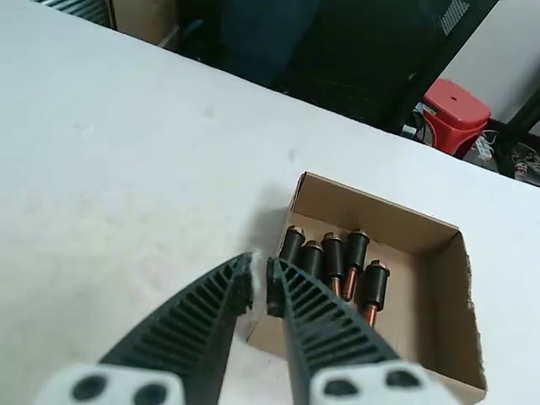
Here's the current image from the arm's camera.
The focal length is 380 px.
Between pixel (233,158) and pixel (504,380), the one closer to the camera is pixel (504,380).
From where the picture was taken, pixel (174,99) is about 46.8 centimeters away.
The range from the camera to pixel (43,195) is 32.5 centimeters.
